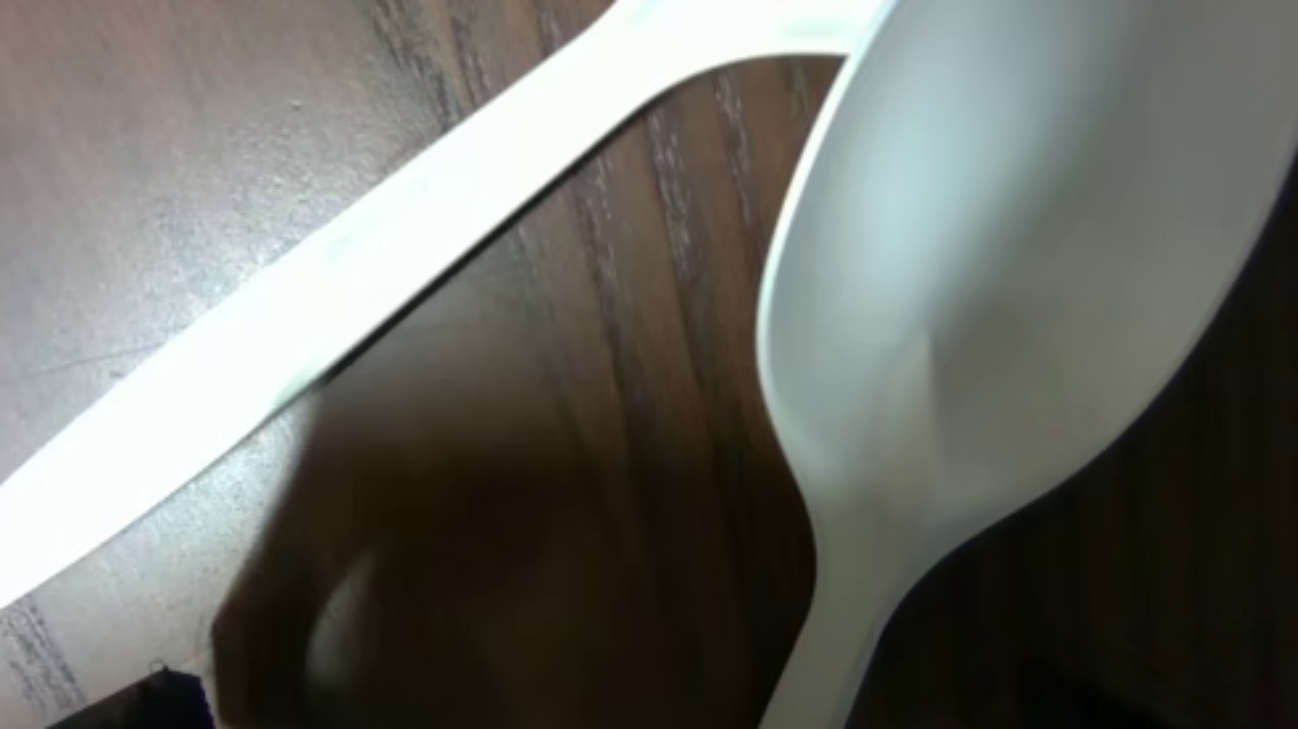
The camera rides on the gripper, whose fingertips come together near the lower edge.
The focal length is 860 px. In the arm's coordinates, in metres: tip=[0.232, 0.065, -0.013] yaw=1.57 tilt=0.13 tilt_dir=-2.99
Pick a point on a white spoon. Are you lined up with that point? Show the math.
White spoon: at (1036, 190)
Spot straight below the gripper: (599, 704)
Error right in the picture ≈ 0.038 m
Error up in the picture ≈ 0.058 m
Picture right, in the arm's axes = (cos(yaw), sin(yaw)) = (cos(1.57), sin(1.57)) = (0.001, 1.000)
Picture up, in the arm's axes = (-sin(yaw), cos(yaw)) = (-1.000, 0.001)
Move = error right × picture right + error up × picture up = 0.038 × (0.001, 1.000) + 0.058 × (-1.000, 0.001) = (-0.058, 0.038) m
Target = tip + move = (0.232, 0.065) + (-0.058, 0.038) = (0.174, 0.103) m
Distance to move = √((-0.058)² + 0.038²) = 0.069 m
Lined up (within 0.02 m)? 0.069 ≥ 0.02, so no
